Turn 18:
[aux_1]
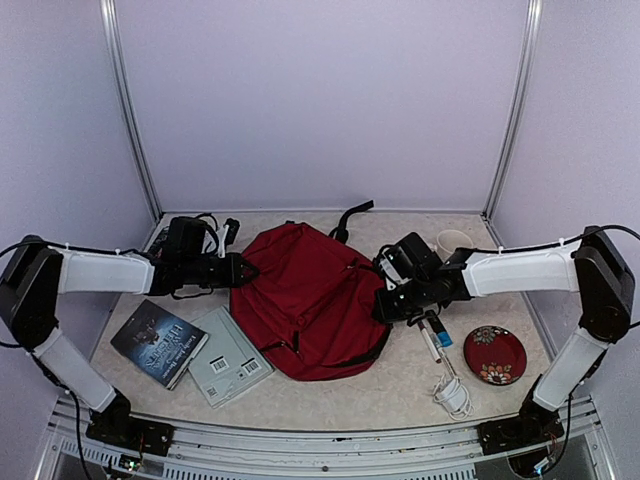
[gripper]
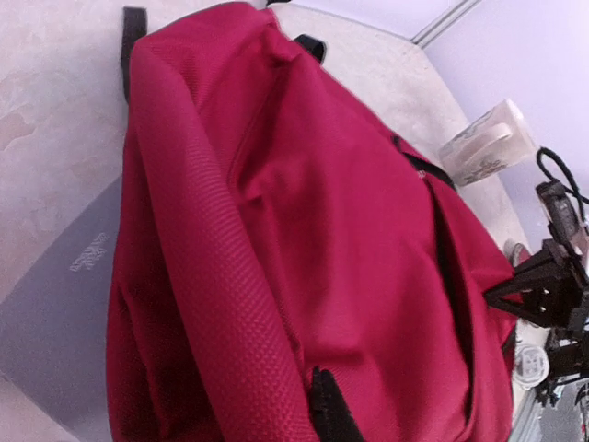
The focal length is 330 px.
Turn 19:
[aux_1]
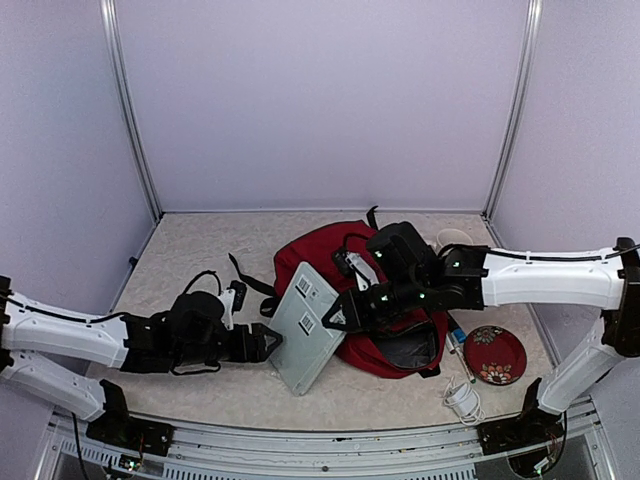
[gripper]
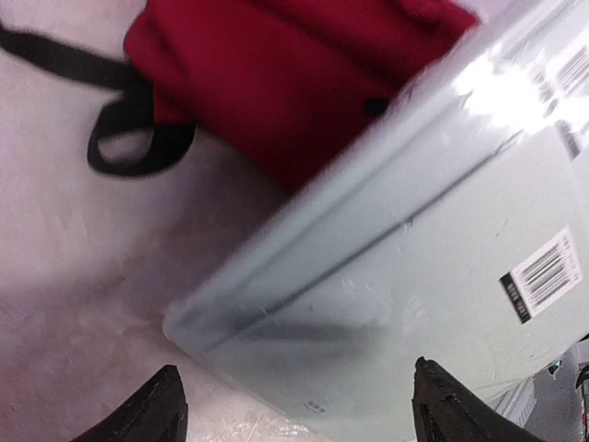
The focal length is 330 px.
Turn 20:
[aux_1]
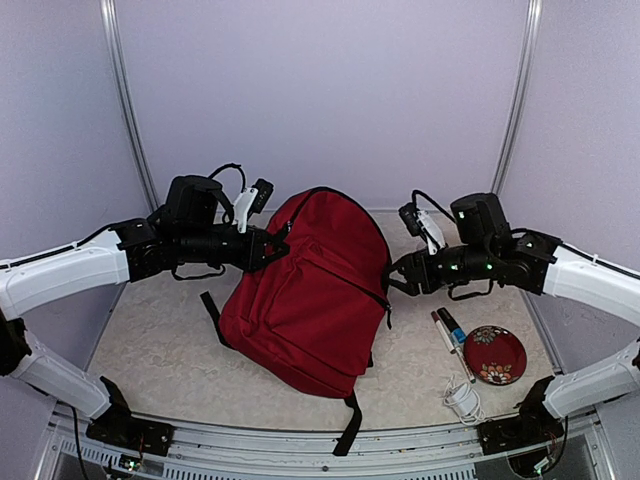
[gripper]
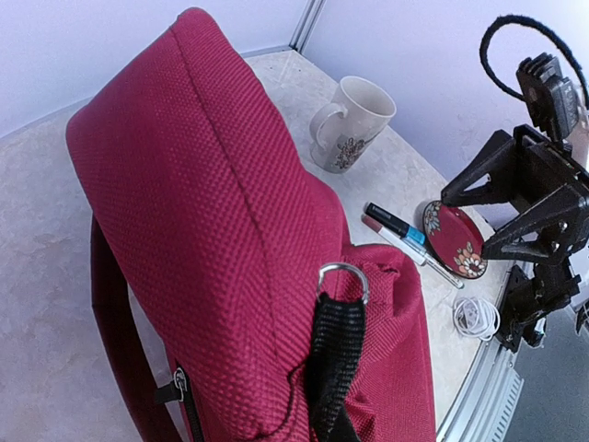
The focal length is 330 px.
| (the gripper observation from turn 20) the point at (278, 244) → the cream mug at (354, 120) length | 39.3 cm. |
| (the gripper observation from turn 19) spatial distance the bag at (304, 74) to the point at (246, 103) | 3.5 cm. |
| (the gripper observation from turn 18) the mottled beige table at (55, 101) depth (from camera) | 19.1 cm. |
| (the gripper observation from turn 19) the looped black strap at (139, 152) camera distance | 19.0 cm. |
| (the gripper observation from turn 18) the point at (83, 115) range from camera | 20.1 cm. |
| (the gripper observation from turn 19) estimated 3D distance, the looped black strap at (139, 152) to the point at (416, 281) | 17.7 cm. |
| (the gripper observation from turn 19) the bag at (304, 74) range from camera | 16.2 cm. |
